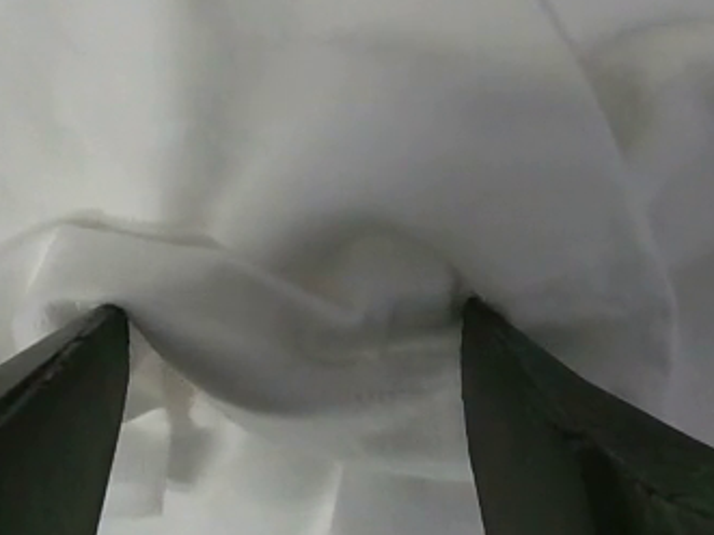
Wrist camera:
From where the picture was taken, the point at (262, 378) is about 153 mm away.
The range from the camera to the point at (24, 124) is 148 mm.
Of the point at (322, 264) and the point at (24, 363), the more distant from the viewpoint is the point at (322, 264).
The point at (9, 365) and the point at (467, 525) differ in depth, and the closer of them is the point at (9, 365).
